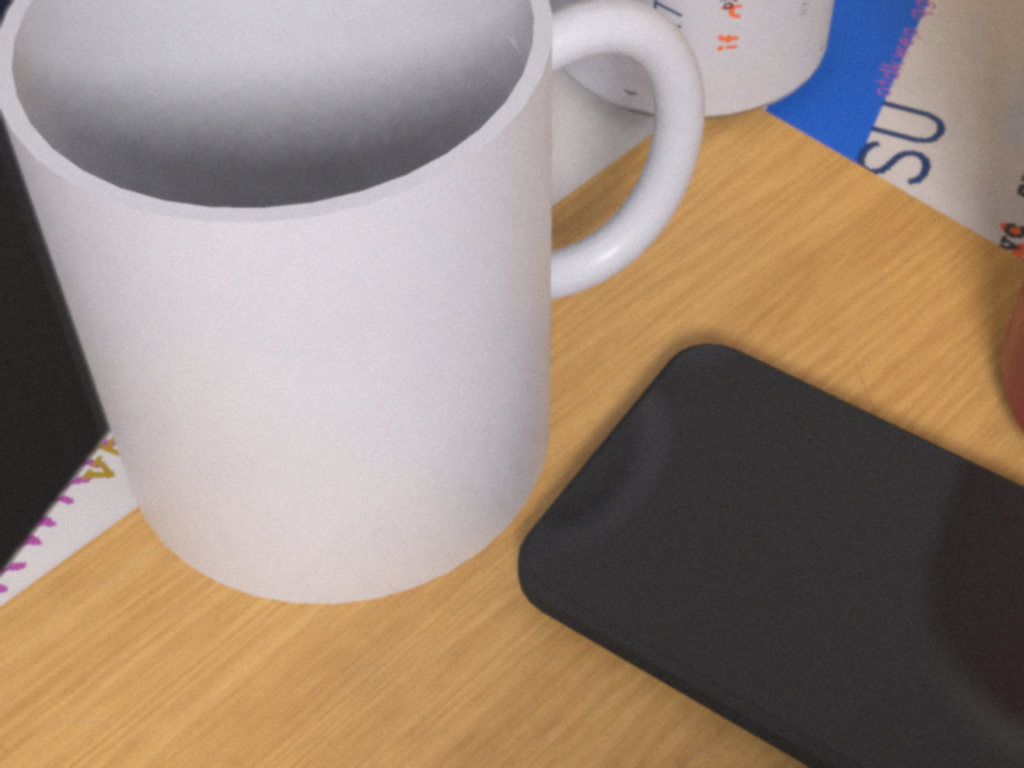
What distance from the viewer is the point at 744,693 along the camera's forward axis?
0.283 m

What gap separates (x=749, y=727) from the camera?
284mm

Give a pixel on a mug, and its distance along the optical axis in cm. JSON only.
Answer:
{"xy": [337, 319], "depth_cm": 24.4}

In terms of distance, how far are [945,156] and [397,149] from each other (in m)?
0.143

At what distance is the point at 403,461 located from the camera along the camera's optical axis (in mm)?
277

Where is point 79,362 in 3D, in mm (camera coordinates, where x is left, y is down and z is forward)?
(424, -21, 1536)

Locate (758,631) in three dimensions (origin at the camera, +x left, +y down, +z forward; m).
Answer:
(-0.046, 0.046, 0.291)

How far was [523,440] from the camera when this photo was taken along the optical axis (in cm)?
30.4

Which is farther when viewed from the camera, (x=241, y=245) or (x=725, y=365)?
(x=725, y=365)

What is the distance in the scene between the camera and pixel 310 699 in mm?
292

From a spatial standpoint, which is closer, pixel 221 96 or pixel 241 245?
pixel 241 245

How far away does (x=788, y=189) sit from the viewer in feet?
1.242

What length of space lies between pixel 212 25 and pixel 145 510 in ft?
0.316

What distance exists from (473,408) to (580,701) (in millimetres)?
60

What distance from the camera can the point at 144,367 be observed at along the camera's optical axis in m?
0.261

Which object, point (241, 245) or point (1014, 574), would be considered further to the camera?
point (1014, 574)

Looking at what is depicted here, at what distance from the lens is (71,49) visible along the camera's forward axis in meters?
0.277

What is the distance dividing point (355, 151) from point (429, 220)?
3.91 inches
